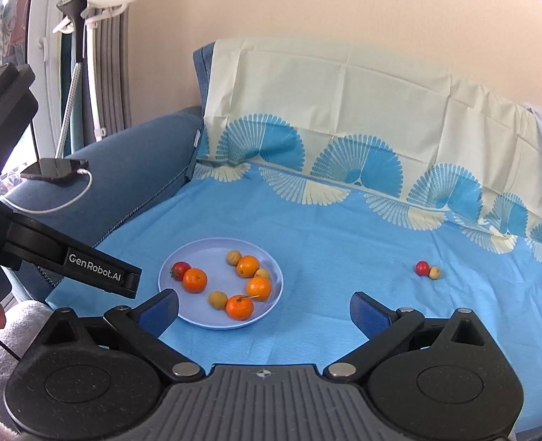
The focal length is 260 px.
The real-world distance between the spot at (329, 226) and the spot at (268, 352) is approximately 33.6 centimeters.
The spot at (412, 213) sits 66.2 centimeters from the camera.
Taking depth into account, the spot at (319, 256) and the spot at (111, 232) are 40.4 centimeters apart.
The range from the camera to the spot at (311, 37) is 70.5 centimeters.
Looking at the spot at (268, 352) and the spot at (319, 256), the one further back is the spot at (319, 256).
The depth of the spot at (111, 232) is 44.3 centimeters.
